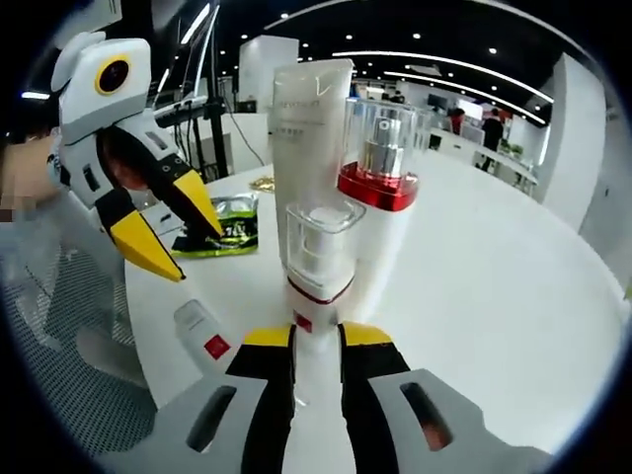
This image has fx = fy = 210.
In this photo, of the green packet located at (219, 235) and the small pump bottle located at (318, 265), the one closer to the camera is the small pump bottle.
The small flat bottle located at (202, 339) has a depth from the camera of 11.7 cm.
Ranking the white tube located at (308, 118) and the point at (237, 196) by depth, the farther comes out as the point at (237, 196).
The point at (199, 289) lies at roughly 18.5 cm from the camera.
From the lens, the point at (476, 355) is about 12.8 cm away.
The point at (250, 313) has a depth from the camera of 17.1 cm.
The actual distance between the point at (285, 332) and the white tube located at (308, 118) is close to 11.3 cm.
